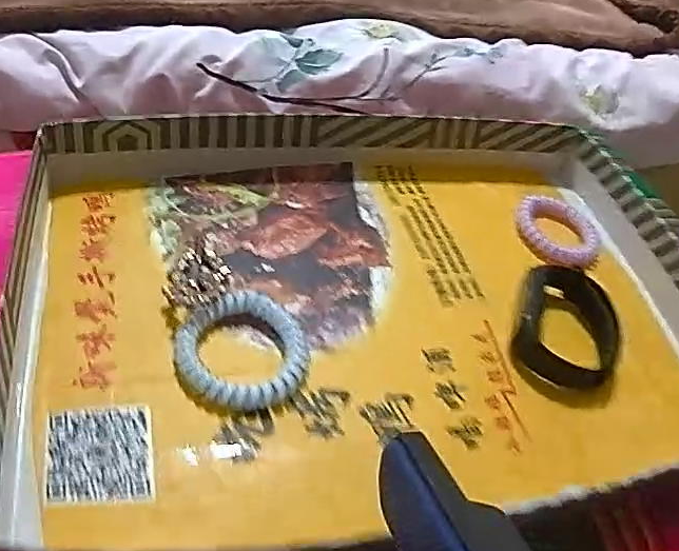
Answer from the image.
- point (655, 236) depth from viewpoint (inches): 13.1
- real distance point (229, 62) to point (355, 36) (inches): 5.7
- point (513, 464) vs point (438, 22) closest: point (513, 464)
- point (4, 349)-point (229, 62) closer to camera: point (4, 349)
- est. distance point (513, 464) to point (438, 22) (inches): 24.5
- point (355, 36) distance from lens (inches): 25.3
